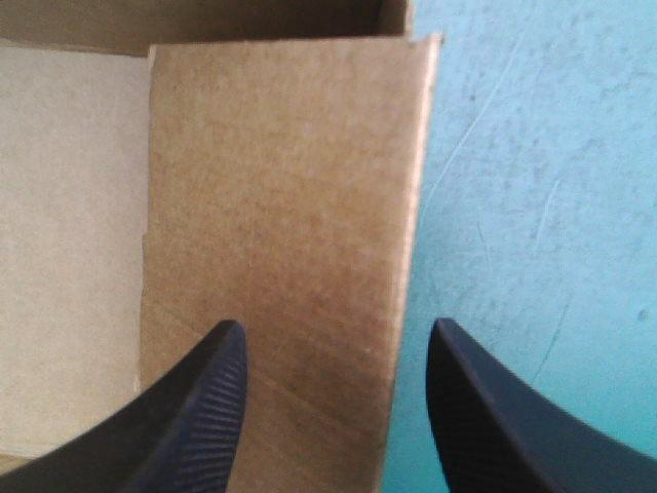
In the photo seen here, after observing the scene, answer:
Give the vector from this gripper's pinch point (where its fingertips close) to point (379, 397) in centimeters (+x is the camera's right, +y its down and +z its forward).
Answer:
(0.9, 0.5, -1.6)

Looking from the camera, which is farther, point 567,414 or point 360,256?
point 360,256

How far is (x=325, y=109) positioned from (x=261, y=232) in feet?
0.123

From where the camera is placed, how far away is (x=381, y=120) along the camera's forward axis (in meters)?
0.099

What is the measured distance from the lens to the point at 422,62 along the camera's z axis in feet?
0.301

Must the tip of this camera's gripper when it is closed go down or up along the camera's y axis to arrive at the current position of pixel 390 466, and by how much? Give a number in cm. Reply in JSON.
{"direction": "down", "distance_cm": 7.8}

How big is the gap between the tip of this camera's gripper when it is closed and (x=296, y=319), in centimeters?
1.2

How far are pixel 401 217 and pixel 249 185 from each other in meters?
0.049

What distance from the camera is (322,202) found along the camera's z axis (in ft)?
0.368

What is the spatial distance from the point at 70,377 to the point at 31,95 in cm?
12.2

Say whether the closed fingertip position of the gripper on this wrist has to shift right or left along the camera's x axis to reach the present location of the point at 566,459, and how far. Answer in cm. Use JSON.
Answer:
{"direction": "right", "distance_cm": 3.0}

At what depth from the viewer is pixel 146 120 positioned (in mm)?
211

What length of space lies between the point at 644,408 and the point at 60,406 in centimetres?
25.7

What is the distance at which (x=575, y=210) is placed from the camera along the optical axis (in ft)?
0.696

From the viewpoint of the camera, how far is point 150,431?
0.074 meters

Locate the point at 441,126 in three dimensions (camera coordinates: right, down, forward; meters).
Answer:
(0.047, -0.039, 0.209)

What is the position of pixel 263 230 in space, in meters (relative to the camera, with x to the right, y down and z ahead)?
(-0.016, 0.002, 0.129)

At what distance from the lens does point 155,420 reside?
0.078 meters

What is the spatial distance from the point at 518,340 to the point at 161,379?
174 millimetres

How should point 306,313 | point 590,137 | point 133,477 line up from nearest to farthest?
point 133,477, point 306,313, point 590,137

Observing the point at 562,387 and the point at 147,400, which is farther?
the point at 562,387

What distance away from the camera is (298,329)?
0.401 feet

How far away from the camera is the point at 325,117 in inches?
4.31

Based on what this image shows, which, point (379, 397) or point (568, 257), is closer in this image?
point (379, 397)

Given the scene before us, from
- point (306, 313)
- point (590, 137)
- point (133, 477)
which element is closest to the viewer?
point (133, 477)

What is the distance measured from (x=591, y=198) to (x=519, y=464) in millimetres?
171

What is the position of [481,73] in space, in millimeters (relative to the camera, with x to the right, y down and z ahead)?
(62, -60, 205)
